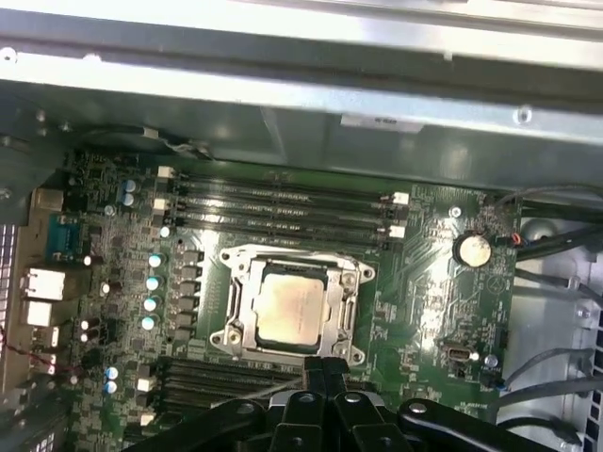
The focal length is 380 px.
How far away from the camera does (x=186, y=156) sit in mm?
250

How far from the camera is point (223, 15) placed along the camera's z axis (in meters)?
0.098

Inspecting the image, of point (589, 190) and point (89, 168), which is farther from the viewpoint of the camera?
point (89, 168)

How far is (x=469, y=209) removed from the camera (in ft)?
0.813

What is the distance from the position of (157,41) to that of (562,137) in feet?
0.365

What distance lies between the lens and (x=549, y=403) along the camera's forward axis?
0.260 meters

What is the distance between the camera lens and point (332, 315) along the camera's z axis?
0.797 ft

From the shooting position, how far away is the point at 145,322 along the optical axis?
24.4cm

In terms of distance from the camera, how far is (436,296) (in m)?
0.249

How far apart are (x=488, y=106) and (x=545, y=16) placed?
4.2 cm

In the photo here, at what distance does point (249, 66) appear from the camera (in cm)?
9.9

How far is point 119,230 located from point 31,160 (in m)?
0.077

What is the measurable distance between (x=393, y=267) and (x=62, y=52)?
0.209 meters

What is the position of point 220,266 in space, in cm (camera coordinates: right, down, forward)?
(-5.4, 2.4, 25.2)

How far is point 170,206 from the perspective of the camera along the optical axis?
240 mm

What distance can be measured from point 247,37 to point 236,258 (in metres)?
0.168

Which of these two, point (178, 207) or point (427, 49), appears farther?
point (178, 207)

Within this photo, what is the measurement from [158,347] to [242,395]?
2.59 inches

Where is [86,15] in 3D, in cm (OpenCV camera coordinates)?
(-5.8, -5.8, 10.0)

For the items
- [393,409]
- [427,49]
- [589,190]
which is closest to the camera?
[427,49]

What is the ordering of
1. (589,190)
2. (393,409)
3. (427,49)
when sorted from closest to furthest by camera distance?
(427,49), (589,190), (393,409)

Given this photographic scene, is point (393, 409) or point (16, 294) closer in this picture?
point (16, 294)

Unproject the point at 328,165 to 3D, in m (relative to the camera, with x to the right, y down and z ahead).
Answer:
(0.017, -0.041, 0.230)
